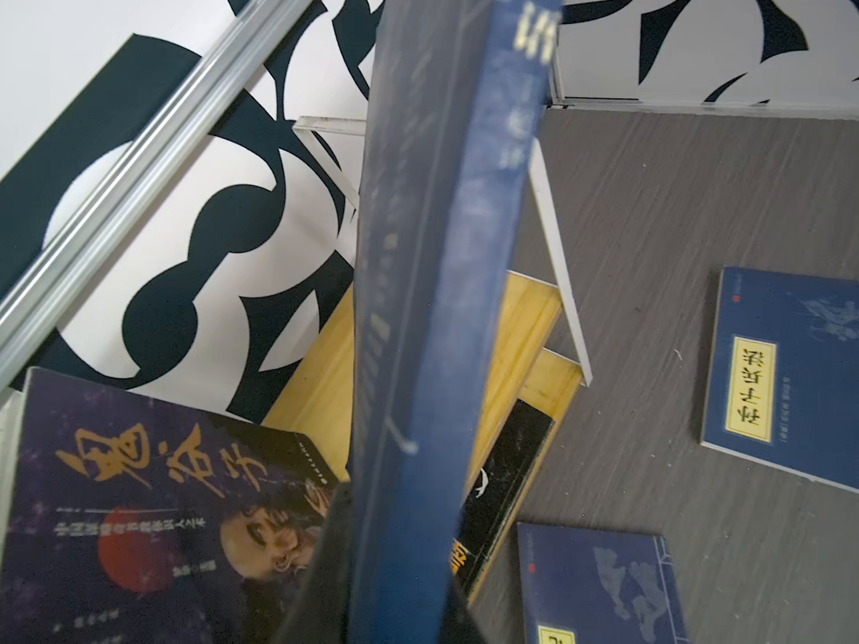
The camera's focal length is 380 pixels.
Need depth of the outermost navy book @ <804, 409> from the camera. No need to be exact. It's 342mm away.
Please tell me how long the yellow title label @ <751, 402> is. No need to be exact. That's around 90mm.
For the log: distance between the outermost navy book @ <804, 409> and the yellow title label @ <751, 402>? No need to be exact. Roughly 35mm in a straight line.
